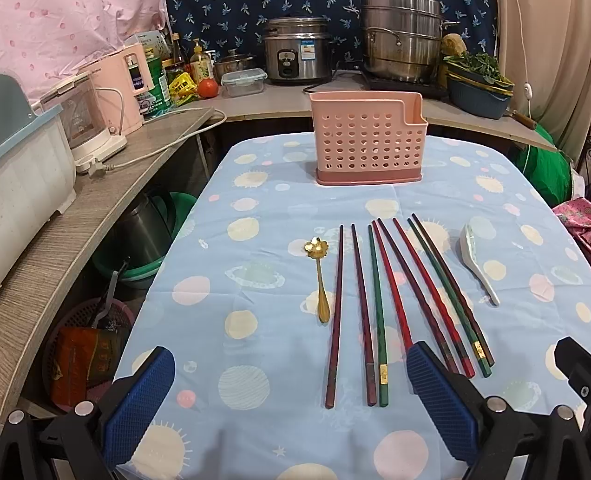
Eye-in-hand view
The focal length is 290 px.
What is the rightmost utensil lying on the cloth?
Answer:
It is a white spoon.
which one is more distant the spot at (149, 336) or the spot at (225, 435)
Answer:
The spot at (149, 336) is deeper.
How far does the camera sit from the spot at (222, 401)? Give it in cm.
Answer:
That's 22.3cm.
Tell me how far into the scene the spot at (372, 411) sits, measured from the camera. Give it in cm.
Answer:
20.6cm or so.
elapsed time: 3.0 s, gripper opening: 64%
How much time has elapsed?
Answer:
The elapsed time is 3.0 s.
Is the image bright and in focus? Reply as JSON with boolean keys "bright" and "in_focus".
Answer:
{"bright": true, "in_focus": true}
Do you think the spot at (216, 138) or the table at (241, 463) is closer to the camera?
Answer:
The table at (241, 463) is nearer the lens.
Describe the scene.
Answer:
A table with a light blue patterned cloth holds several chopsticks, a gold spoon, a white spoon and a pink perforated basket. Behind and to the left, counters hold kitchen appliances, pots, bottles and other items. Two black gripper jaws with blue pads reach in from the bottom corners.
